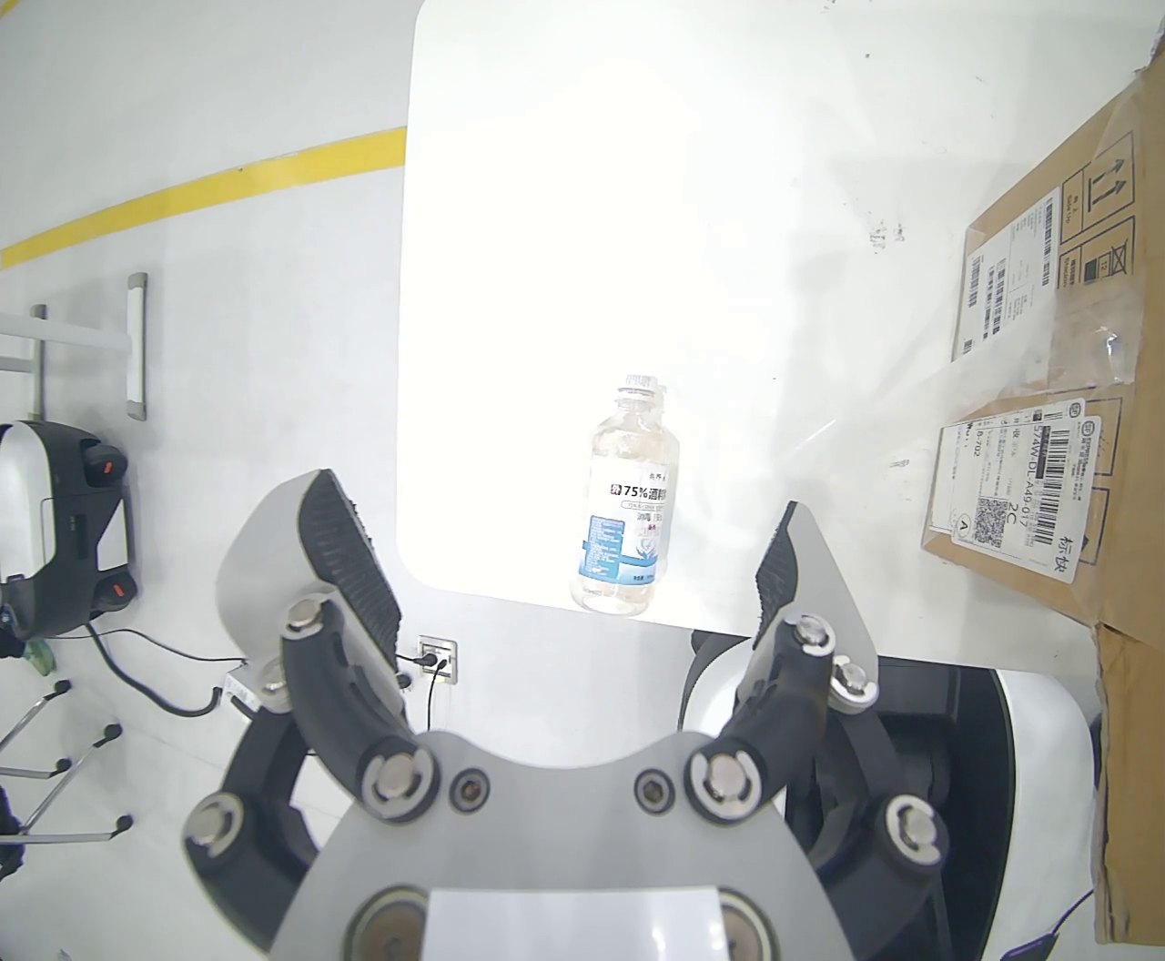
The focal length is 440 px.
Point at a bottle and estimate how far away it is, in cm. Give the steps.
Location: (633, 449)
Edge pixels: (612, 614), (646, 376)
Span in pixels = sqrt((646 - 612)^2 + (614 - 376)^2) = 240 px
Real span: about 17.8 cm
Depth = focal length * real span / span in pixels = 440 * 17.8 / 240 = 32.6 cm
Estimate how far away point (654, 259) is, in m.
0.35
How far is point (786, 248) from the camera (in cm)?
32.4
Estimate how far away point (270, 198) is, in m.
1.17
